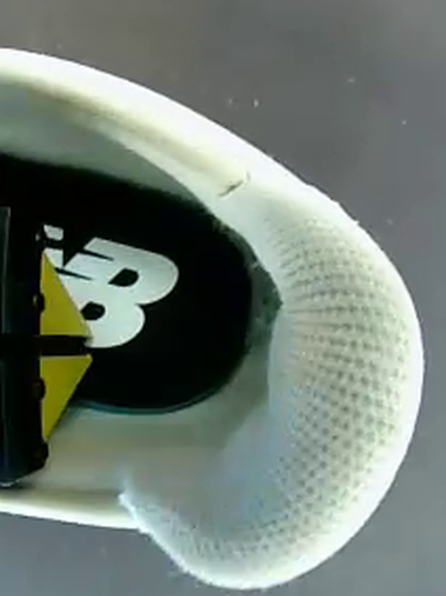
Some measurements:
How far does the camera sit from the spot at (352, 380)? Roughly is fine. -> 6 centimeters.
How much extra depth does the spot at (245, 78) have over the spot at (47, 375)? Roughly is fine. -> 5 centimeters.
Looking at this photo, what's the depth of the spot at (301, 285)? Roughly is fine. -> 7 centimeters.
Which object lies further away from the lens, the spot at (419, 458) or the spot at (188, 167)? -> The spot at (419, 458).
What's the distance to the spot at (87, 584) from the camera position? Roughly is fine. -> 16 centimeters.
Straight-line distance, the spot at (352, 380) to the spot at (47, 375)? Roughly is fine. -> 7 centimeters.
